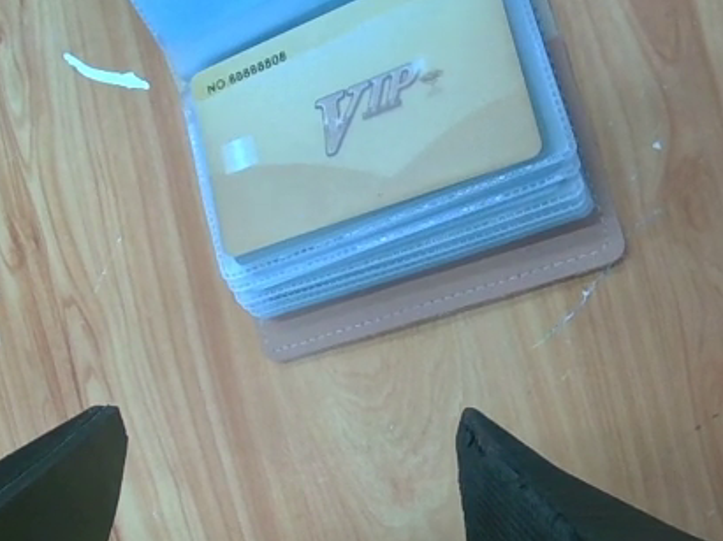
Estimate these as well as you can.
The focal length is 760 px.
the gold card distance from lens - 19.0cm
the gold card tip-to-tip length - 8.4cm
